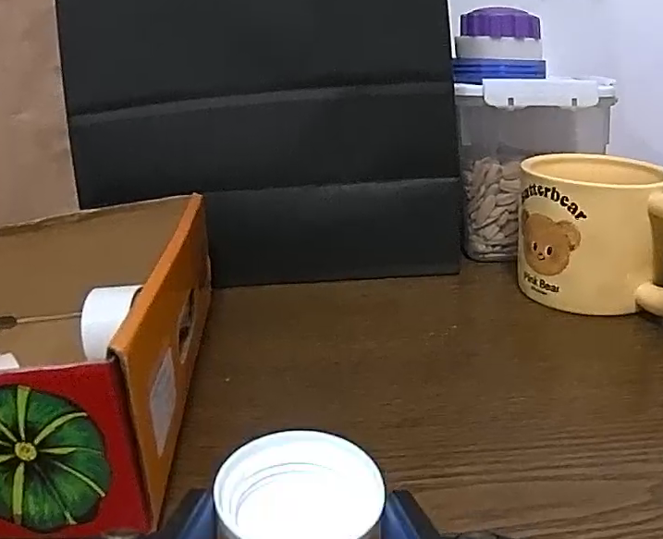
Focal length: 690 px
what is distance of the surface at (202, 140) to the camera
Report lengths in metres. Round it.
Its depth is about 0.44 m.
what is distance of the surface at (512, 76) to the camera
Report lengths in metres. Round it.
Its depth is about 0.43 m.
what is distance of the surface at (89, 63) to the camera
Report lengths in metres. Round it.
Its depth is about 0.43 m.
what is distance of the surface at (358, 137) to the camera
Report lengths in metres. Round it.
Its depth is about 0.43 m.
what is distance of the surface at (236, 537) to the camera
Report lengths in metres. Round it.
Its depth is about 0.13 m.
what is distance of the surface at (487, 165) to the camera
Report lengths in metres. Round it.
Its depth is about 0.45 m.
